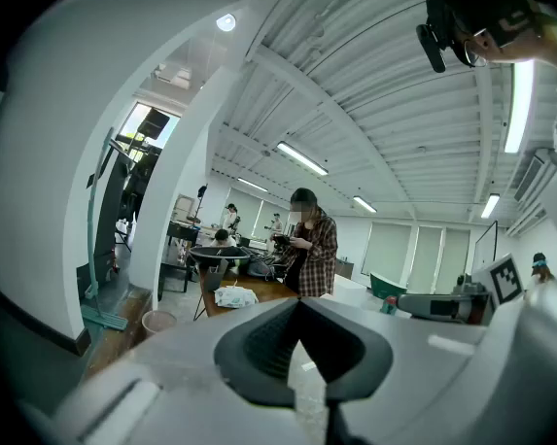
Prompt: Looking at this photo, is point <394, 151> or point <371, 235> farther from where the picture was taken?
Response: point <371, 235>

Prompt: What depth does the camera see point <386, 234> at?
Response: 4.07 m

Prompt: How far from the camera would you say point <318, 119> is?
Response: 1.84 m

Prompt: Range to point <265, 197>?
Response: 5.60 m

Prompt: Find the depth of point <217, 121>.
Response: 2.33 m

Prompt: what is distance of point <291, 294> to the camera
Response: 0.90 m

